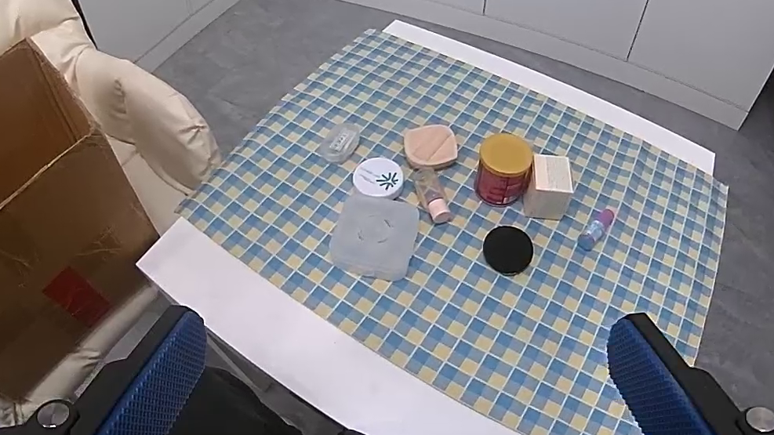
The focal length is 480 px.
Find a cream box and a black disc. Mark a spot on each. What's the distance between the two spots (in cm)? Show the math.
Cream box: pixel (549, 186), depth ≈ 48.6 cm
Black disc: pixel (508, 249), depth ≈ 48.8 cm
Gap in the image plane ≈ 7.7 cm
Depth gap = 48.8 - 48.6 = 0.2 cm
Total distance = √(gap in the image plane² + depth gap²) = √(7.7² + 0.2²) = 7.7 cm
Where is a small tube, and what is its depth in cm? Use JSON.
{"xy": [431, 202], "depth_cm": 51.1}
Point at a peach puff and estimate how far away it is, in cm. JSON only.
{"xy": [431, 147], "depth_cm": 56.3}
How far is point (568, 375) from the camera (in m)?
0.408
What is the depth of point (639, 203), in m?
0.536
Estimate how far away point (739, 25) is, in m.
1.051
